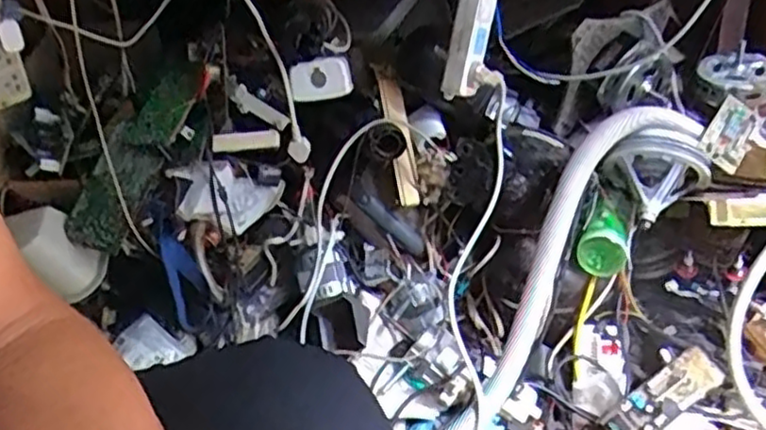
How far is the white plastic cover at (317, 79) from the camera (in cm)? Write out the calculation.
Endpoints: (289, 78), (351, 78)
Physical span ≈ 8.9 cm
Span in the image = 351 - 289 = 62 px
Focal length ≈ 700 px
Distance from the camera = focal length × physical span / span in the image = 700 × 8.9 / 62 = 100.5 cm
